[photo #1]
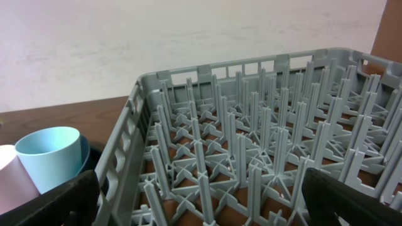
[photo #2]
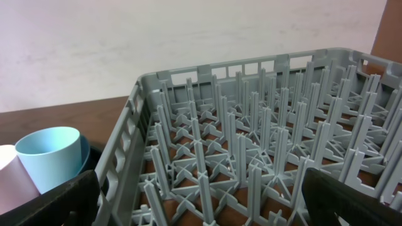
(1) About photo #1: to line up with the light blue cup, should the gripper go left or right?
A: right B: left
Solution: B: left
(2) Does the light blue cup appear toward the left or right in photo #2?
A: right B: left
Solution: B: left
